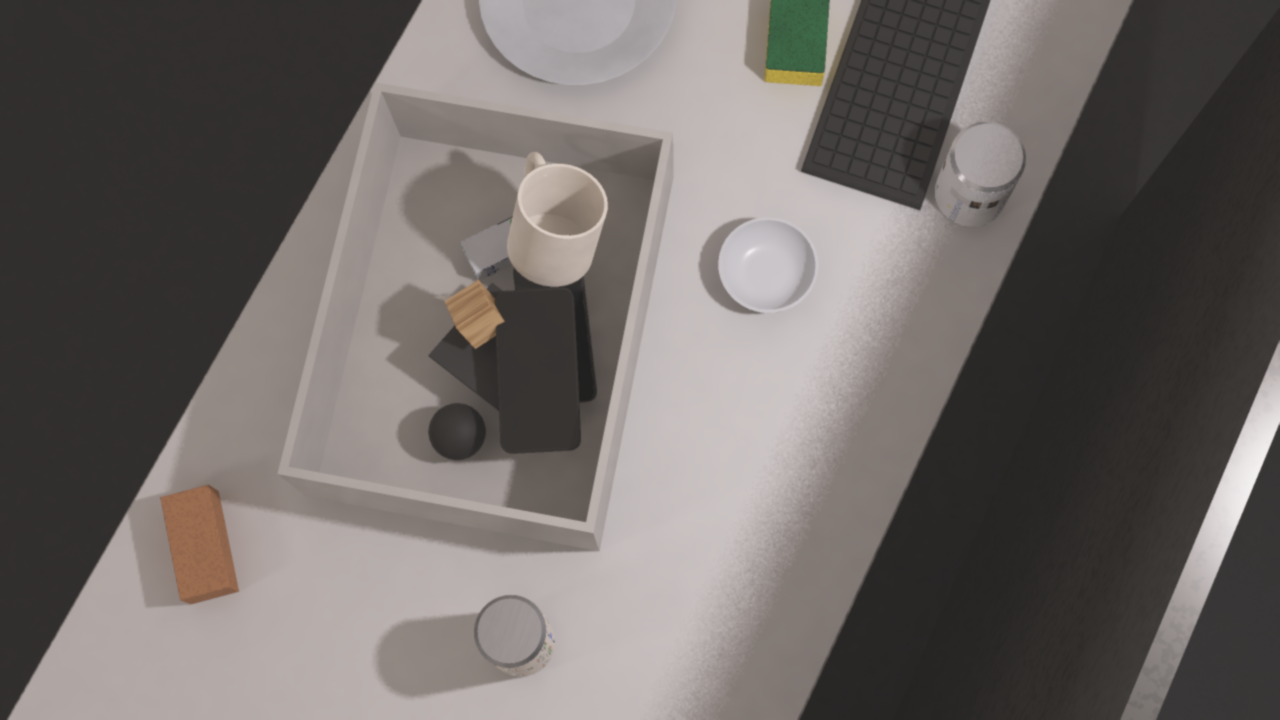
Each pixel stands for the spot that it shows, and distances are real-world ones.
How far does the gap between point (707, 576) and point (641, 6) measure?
613mm

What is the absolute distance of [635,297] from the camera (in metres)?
1.58

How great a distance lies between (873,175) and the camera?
1.72m

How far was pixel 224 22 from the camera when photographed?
2715mm

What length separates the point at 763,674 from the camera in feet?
5.28

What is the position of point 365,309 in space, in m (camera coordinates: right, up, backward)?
(-0.282, 0.052, -1.709)

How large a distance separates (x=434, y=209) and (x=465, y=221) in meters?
0.04

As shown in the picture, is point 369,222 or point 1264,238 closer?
point 1264,238

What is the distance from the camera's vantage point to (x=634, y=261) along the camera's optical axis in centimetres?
171.5

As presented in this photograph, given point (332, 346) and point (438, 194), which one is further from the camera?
point (438, 194)

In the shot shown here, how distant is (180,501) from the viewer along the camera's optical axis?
1627 mm

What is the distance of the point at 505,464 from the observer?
5.462 feet

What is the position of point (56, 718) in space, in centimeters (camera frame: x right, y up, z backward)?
(-56.7, -34.8, -161.6)

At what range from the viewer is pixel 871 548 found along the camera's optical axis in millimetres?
1638

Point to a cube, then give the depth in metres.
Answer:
(474, 313), 1.596 metres

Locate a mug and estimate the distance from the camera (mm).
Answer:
(557, 212), 1673 mm

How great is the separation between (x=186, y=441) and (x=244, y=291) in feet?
3.12

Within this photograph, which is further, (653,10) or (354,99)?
(354,99)

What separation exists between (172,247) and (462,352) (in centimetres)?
114.0
